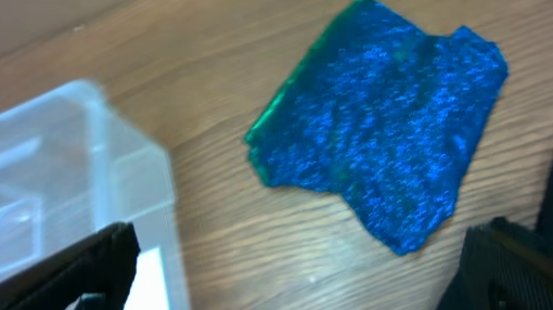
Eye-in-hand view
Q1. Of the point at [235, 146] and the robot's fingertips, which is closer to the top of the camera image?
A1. the point at [235, 146]

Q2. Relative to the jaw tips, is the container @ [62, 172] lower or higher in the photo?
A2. higher

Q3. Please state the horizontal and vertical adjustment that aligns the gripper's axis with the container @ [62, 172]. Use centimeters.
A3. 27.0 cm left, 15.4 cm down

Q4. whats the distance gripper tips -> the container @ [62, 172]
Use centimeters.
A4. 40.3 cm

